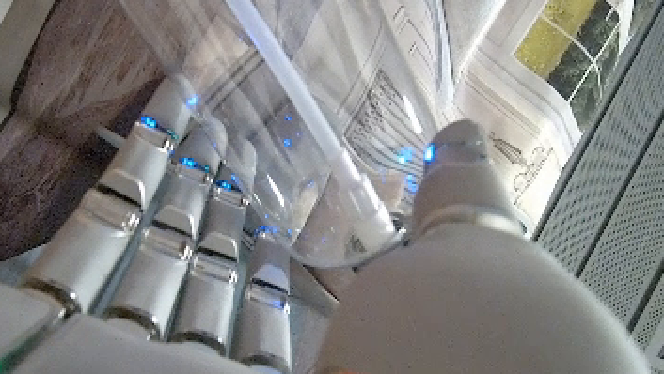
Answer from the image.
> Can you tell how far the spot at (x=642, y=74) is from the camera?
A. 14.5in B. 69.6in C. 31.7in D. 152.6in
B.
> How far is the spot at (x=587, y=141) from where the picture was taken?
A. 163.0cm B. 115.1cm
A.
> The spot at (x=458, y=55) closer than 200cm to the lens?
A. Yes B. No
A.
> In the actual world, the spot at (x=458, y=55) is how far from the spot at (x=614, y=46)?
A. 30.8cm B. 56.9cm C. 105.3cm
A.
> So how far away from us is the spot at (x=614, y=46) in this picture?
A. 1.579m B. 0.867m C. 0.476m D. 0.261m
B.
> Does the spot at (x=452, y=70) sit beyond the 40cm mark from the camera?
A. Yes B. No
A.
